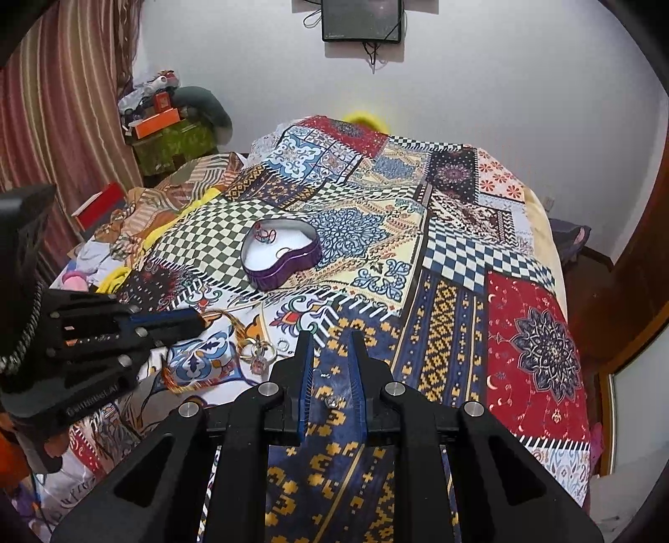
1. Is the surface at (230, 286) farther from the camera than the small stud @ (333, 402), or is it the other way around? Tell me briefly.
The surface at (230, 286) sits farther back.
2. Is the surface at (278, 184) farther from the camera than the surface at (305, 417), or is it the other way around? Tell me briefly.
The surface at (278, 184) sits farther back.
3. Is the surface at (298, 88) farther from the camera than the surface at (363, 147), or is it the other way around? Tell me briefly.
The surface at (298, 88) sits farther back.
